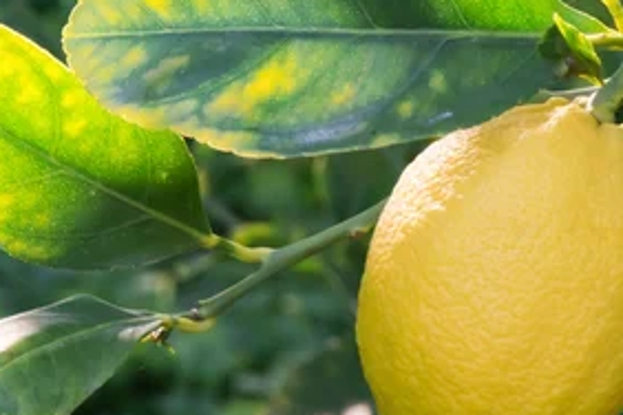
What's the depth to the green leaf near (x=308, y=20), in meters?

0.486 m.

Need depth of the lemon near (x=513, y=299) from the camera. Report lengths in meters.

0.481 m.

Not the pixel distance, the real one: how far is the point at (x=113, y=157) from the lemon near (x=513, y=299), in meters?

0.095 m.

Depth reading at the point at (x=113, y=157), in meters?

0.522 m.

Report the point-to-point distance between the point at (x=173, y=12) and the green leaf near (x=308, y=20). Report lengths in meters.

0.027 m.

